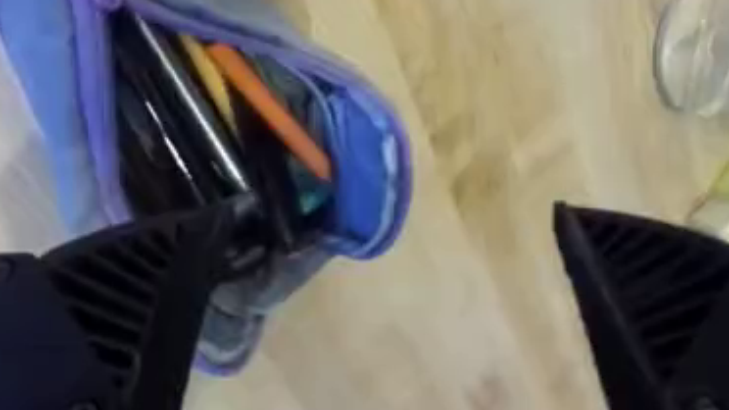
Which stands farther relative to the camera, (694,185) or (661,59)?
(694,185)

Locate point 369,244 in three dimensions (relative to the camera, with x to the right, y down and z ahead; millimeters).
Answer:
(2, 16, 307)

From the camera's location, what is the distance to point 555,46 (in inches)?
16.27

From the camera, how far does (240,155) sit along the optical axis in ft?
1.037

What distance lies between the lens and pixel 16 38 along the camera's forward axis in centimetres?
25.4

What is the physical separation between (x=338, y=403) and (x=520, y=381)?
138 mm

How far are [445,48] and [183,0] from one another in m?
0.180

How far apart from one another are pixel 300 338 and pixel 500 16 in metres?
0.210

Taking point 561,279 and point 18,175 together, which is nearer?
point 18,175

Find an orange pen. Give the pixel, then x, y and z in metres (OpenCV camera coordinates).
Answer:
[265,110], at (-0.041, -0.039, 0.297)

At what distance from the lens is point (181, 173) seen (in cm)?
31.2

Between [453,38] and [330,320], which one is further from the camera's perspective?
[330,320]

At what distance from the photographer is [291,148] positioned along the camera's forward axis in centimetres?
30.7

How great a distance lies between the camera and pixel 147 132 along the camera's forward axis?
0.299 meters

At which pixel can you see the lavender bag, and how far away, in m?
(46, 71), 0.244 m

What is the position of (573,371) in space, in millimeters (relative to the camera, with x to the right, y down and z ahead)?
(149, 119, 518)

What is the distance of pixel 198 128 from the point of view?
0.305 meters

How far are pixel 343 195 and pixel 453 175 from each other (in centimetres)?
11.8

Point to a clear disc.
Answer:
(708,12)

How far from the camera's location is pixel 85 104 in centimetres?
23.7
